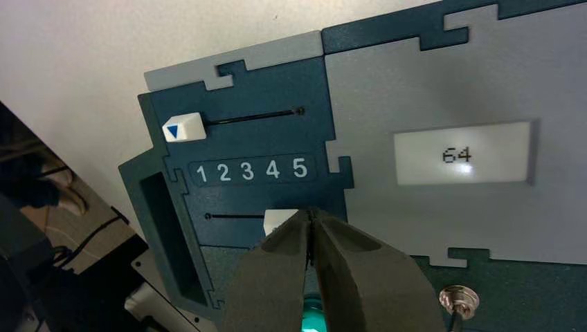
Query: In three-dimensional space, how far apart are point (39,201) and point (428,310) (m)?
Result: 2.167 m.
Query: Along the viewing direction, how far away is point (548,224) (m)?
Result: 0.119 m.
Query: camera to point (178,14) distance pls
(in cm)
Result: 23.4 cm.
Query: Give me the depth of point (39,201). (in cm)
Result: 165.4 cm.
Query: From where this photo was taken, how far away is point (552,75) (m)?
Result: 0.102 m.
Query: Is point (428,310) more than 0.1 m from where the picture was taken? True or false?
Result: False.
